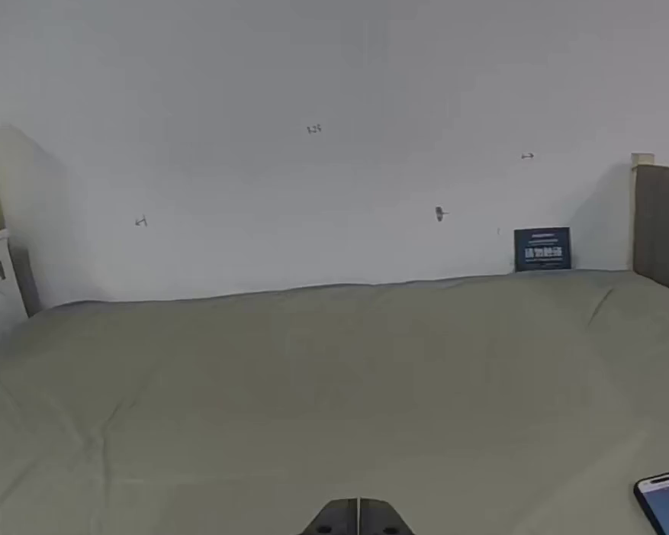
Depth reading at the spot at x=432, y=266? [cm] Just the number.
130

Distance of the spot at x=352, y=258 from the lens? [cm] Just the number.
133

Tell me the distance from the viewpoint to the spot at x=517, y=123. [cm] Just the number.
115

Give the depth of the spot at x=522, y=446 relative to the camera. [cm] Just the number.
48

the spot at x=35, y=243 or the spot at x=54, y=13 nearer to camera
spot at x=54, y=13

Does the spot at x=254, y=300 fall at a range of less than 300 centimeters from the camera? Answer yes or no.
yes

